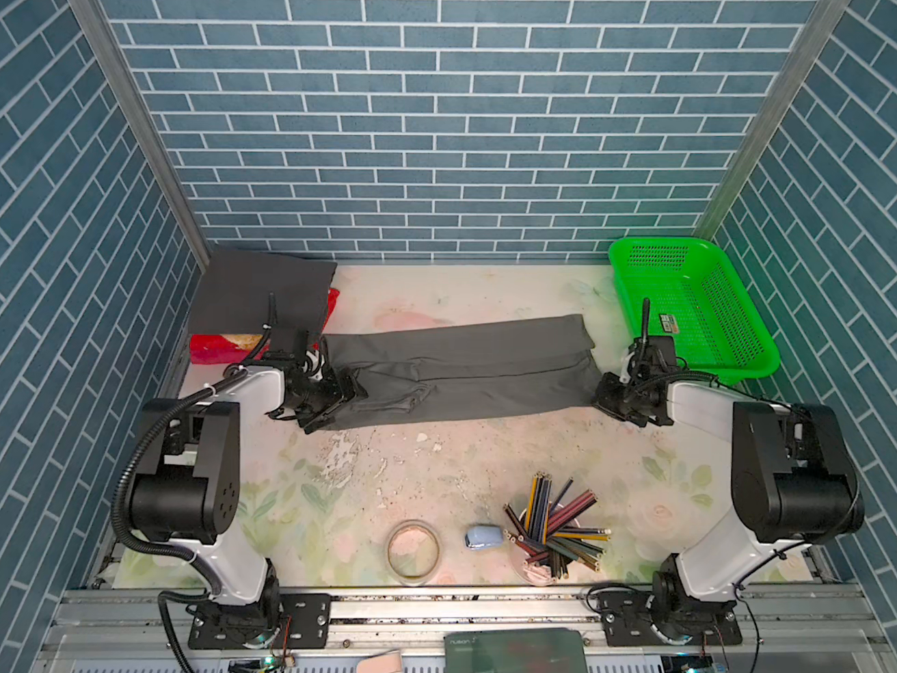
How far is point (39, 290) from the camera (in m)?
0.73
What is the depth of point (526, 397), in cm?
98.8
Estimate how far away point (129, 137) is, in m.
0.96
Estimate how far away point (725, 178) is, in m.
1.09
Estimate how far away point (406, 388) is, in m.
0.99
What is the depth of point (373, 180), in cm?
108.8
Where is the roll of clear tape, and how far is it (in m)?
(413, 547), 0.825 m
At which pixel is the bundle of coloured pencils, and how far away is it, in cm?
(548, 533), 75.8 cm
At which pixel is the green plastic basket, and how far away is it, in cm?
(695, 300), 116.4 cm
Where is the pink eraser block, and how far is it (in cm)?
(391, 663), 70.4 cm
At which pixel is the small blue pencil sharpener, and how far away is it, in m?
(476, 537), 0.796 m
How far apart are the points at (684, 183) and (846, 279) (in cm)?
38.9
